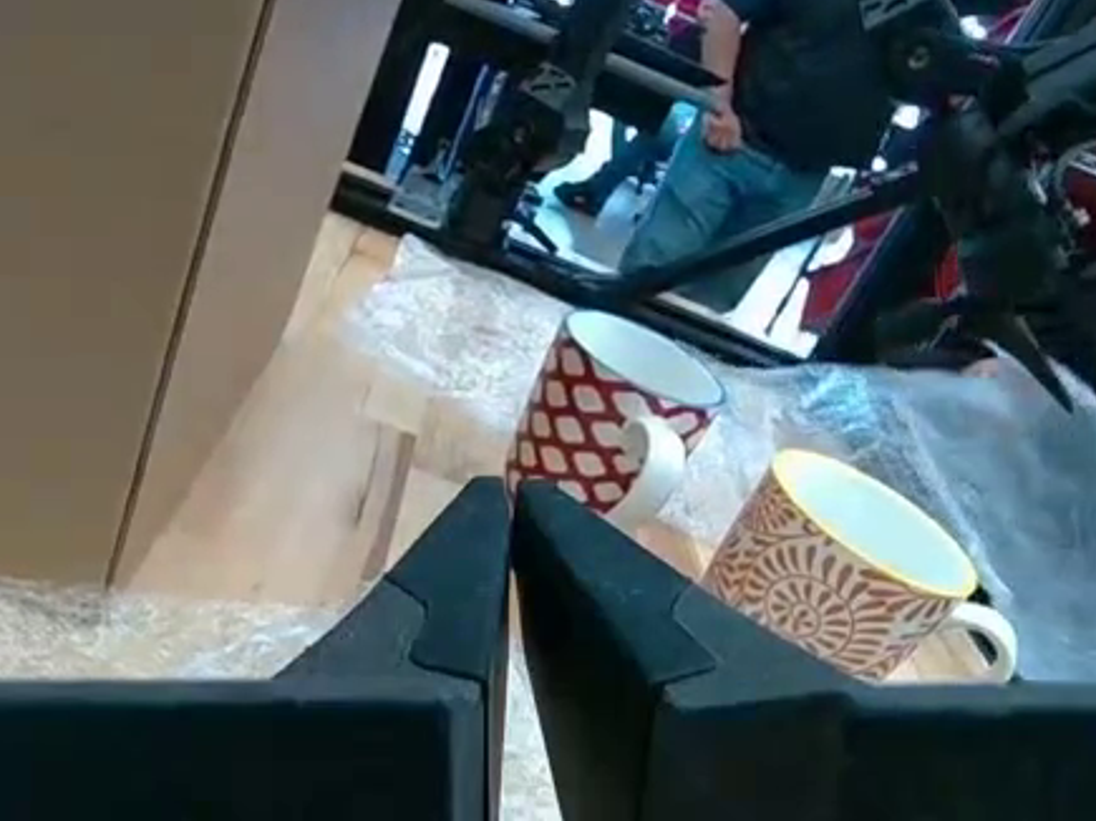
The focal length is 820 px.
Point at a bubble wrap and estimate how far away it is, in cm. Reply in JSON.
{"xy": [1024, 472], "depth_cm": 52.2}
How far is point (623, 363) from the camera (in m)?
0.360
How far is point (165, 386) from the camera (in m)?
0.220
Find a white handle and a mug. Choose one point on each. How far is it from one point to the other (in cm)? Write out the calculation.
White handle: at (653, 444), depth: about 34.5 cm
Mug: at (626, 396), depth: about 34.7 cm
Difference across the image: about 2.3 cm
Depth difference = 34.7 - 34.5 = 0.2 cm
Distance = sqrt(difference across the image^2 + depth difference^2) = sqrt(2.3^2 + 0.2^2) = 2.3 cm
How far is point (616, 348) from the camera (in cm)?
37.0
